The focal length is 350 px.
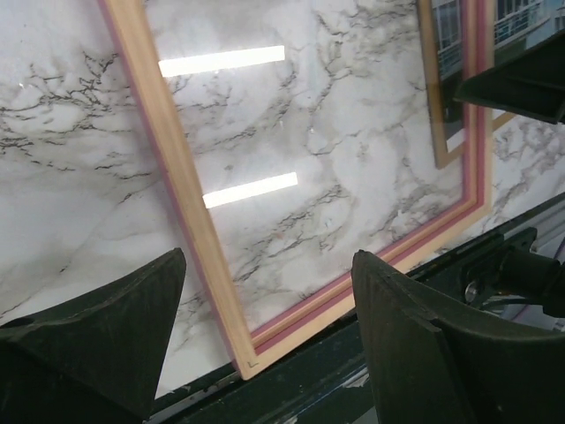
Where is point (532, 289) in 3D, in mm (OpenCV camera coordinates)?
(324, 95, 446)

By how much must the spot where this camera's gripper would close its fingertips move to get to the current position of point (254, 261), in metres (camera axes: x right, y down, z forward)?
(-0.016, 0.015, 0.113)

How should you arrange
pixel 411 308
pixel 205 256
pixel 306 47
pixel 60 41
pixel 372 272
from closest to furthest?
pixel 411 308 < pixel 372 272 < pixel 60 41 < pixel 205 256 < pixel 306 47

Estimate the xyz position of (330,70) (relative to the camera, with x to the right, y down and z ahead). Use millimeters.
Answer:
(35, -111, 263)

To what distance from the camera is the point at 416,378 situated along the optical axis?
80mm

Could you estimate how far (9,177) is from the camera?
0.169 meters

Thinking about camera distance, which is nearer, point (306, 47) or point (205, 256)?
point (205, 256)

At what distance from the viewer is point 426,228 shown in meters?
0.376

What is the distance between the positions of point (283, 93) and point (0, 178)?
0.173m

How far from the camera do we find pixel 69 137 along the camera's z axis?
0.590 feet

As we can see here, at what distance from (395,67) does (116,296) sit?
0.294 metres

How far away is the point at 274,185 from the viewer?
25.7cm

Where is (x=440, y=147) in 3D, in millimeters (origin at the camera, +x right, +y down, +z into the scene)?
(161, -72, 356)

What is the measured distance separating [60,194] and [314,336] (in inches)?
9.28

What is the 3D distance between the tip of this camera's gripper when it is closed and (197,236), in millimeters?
83

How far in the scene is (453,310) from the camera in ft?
0.271

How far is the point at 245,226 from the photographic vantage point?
252 millimetres

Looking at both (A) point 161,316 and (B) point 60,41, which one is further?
(B) point 60,41

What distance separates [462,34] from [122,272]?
1.206 ft

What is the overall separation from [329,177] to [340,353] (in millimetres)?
182

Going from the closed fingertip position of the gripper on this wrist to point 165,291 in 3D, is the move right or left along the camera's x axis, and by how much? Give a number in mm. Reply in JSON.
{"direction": "left", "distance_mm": 36}

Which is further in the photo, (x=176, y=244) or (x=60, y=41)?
(x=176, y=244)

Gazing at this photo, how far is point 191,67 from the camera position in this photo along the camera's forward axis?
206 mm

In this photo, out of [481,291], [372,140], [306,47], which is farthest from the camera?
[481,291]

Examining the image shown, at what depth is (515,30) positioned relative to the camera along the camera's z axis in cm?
38.9

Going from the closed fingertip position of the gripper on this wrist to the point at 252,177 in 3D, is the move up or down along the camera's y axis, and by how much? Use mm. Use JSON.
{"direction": "up", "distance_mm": 46}
